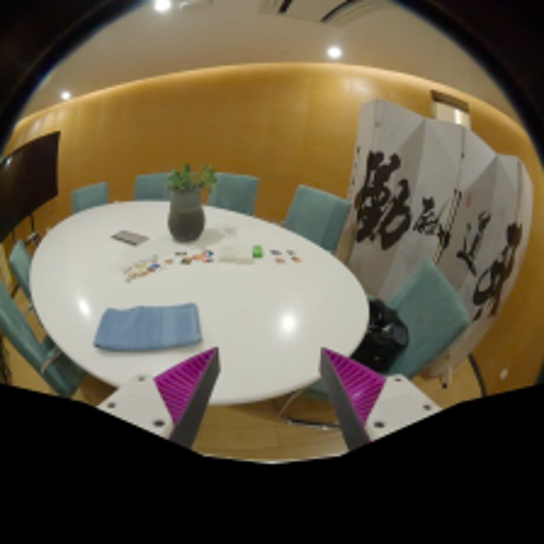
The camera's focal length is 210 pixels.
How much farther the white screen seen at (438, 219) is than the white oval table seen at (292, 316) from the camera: 40 cm.
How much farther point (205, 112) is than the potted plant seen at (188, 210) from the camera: 151 cm.
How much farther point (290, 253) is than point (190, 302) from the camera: 38 cm.
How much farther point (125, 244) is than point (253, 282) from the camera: 13 cm.
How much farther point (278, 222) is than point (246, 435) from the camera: 224 cm.
